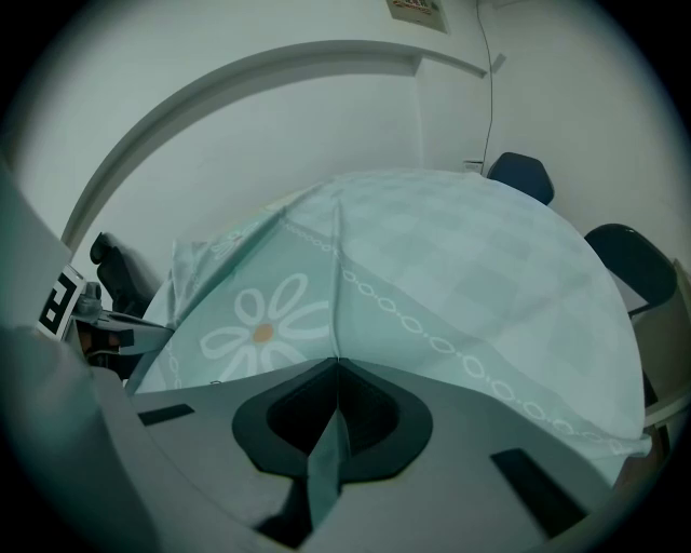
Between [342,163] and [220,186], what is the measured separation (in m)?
0.733

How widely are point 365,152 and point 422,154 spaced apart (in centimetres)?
44.6

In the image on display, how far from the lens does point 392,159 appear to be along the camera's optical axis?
0.927 meters

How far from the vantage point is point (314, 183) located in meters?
0.897

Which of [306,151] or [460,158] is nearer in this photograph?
[306,151]

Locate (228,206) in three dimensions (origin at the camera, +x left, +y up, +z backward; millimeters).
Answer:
(697, 425, -818)

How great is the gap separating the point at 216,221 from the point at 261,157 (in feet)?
1.585

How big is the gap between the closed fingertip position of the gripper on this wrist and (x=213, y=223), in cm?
116.5

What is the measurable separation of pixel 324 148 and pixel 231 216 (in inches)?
27.19

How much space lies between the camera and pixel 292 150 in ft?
2.466

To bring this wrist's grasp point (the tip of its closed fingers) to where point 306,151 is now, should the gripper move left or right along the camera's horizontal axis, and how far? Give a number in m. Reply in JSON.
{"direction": "left", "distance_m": 0.209}

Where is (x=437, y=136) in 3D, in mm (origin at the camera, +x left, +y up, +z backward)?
(-647, 976, -829)

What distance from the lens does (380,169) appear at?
3.116ft

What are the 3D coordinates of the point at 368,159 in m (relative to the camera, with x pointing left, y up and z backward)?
(-0.154, 0.746, -0.895)

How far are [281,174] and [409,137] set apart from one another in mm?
872

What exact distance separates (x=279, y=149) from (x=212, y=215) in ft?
1.848

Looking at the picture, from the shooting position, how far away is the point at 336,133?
2.471 feet

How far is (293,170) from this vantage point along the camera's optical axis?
0.819 meters

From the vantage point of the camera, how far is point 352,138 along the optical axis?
0.793m

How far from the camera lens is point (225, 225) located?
873 mm

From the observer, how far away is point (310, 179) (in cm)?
88.3

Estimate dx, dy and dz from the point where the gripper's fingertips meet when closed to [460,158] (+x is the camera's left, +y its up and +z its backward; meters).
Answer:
(-0.893, 0.963, -0.818)
